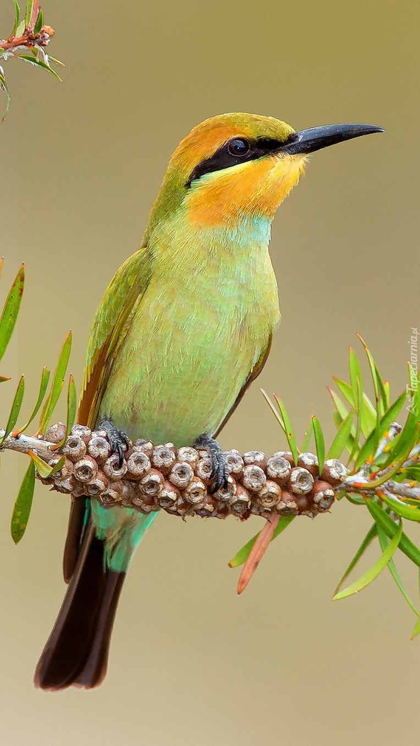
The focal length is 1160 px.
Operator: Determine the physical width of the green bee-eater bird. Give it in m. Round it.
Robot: Maybe 0.06 m.
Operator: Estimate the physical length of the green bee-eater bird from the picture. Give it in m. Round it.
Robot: Around 0.21 m long.
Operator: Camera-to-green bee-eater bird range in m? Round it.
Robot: 0.39 m from the camera.
